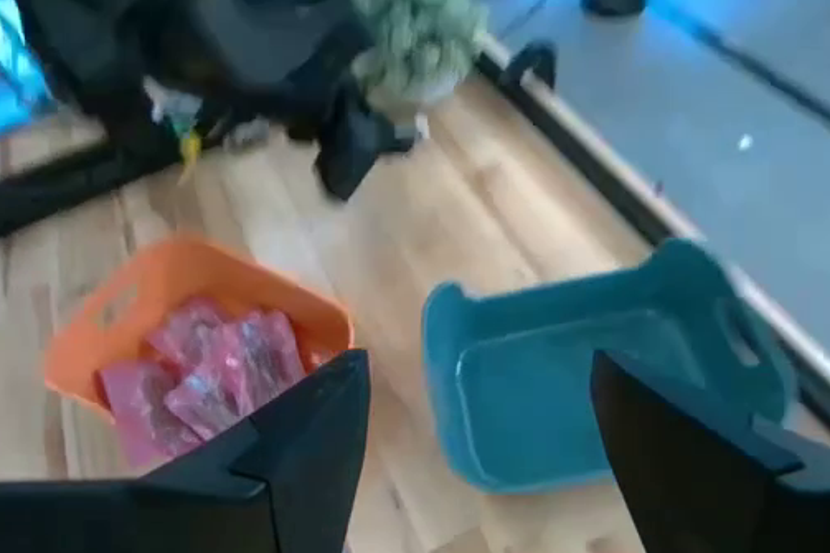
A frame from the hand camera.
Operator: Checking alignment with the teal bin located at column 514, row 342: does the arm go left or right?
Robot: right
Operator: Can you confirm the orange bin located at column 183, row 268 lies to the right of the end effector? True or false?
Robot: false
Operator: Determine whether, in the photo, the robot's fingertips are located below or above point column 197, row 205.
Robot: below
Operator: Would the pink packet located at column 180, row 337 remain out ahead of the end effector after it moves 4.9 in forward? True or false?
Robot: true
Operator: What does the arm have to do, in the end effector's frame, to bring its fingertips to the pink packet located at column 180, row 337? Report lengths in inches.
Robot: 9 in to the left; 6 in down; 11 in forward
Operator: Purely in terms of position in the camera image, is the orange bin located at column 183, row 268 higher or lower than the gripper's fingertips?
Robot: higher
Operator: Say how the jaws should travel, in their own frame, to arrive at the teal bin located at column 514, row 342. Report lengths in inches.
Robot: 2 in to the right; 5 in down; 11 in forward
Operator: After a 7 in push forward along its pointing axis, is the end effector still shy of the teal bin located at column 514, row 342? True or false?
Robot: true
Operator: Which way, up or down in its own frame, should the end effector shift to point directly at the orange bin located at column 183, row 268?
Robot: down
